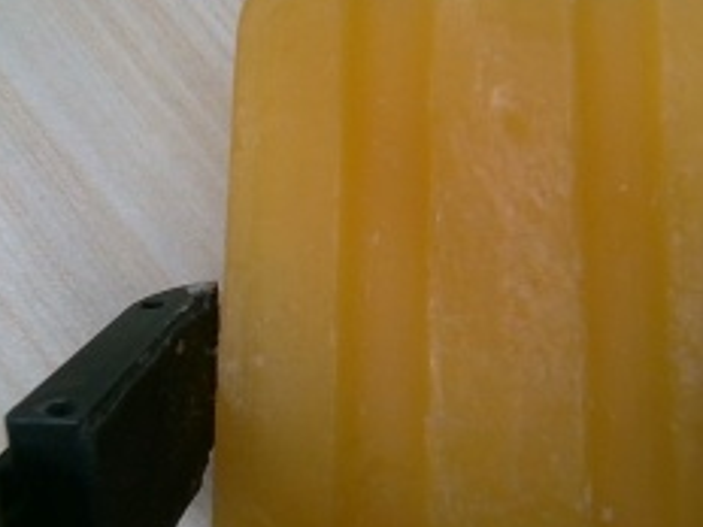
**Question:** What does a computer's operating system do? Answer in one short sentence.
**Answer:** It manages the computer's hardware and lets other programs run.

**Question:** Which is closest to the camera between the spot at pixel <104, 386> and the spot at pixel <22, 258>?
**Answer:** spot at pixel <104, 386>

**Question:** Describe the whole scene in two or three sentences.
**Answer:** A yellow-orange object with raised ridges and grooves fills most of the view and runs past the edges of the photo. A black gripper finger comes in from the lower left and reaches the object's left side. Behind them is a pale surface with a faint wood-like grain.

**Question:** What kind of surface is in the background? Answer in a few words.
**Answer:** A pale, wood-grained surface.

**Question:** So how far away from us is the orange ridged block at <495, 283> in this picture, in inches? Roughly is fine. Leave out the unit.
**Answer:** 3

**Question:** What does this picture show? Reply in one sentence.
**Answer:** It shows a close-up of a yellow-orange, slightly translucent block with lengthwise grooves, with a black gripper finger at its left side.

